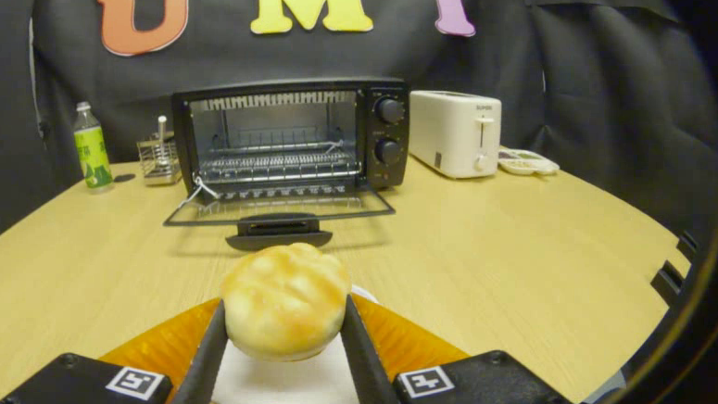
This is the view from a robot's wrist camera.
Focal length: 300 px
How much farther from the camera is the surface at 294,16 than the surface at 335,184?
A) 408 mm
B) 777 mm
C) 214 mm
C) 214 mm
Next, the distance between the surface at 129,284 and the surface at 294,16.
A) 803 mm
B) 3401 mm
C) 1653 mm
D) 6998 mm
A) 803 mm
What depth would a depth sensor at the camera report for the surface at 253,200?
A) 75 mm
B) 426 mm
C) 133 mm
D) 238 mm
B) 426 mm
Say the depth of the surface at 129,284.
A) 116 mm
B) 232 mm
B) 232 mm
From the camera, how far is the surface at 283,196?
A) 733 mm
B) 432 mm
C) 255 mm
D) 150 mm
B) 432 mm
What's the camera's distance to the surface at 85,270?
A) 112 mm
B) 234 mm
B) 234 mm
need distance the surface at 85,270 to the surface at 253,200
A) 427 mm
B) 263 mm
C) 1123 mm
D) 692 mm
B) 263 mm
So is the surface at 162,31 further from the camera than 200 mm, would you say?
A) Yes
B) No
A) Yes
